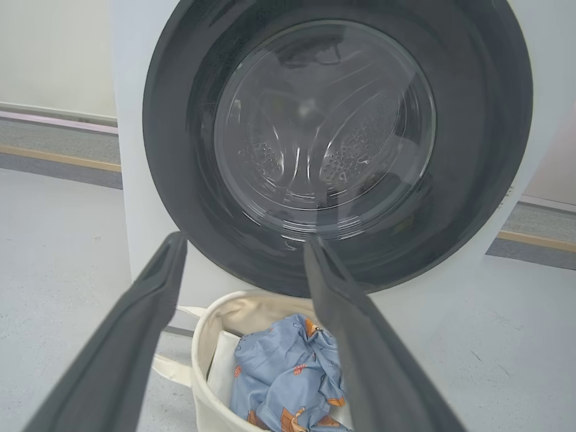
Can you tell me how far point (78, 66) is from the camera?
107.8cm

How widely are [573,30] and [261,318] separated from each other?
1.943 feet

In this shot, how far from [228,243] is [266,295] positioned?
136 mm

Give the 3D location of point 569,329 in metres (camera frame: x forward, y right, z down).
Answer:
(0.949, 0.849, 0.343)

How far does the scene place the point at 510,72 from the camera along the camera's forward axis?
34.1 cm

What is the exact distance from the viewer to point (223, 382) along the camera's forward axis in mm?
464

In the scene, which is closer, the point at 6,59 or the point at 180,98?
the point at 180,98

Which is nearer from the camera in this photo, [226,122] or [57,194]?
[226,122]

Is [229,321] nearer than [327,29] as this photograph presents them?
No

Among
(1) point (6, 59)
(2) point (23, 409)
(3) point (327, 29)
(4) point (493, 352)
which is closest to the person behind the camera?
(3) point (327, 29)

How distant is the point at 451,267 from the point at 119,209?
1.04 m

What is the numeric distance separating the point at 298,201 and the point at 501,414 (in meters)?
0.65

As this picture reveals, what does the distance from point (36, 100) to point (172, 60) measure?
1277 millimetres

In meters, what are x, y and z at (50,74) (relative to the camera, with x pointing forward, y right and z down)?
(1.090, -0.984, -0.589)

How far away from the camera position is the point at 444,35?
0.33m

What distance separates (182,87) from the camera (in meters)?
0.37

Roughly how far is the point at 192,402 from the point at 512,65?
699 mm

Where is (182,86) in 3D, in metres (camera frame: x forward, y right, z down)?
(0.370, -0.138, -0.170)

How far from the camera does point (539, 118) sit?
39.3 cm

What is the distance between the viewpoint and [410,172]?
1.464ft

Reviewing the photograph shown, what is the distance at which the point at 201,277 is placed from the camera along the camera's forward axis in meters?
0.56

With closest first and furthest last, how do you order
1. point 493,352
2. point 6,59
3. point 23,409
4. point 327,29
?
point 327,29 → point 23,409 → point 493,352 → point 6,59

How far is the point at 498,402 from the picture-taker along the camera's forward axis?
2.263 ft
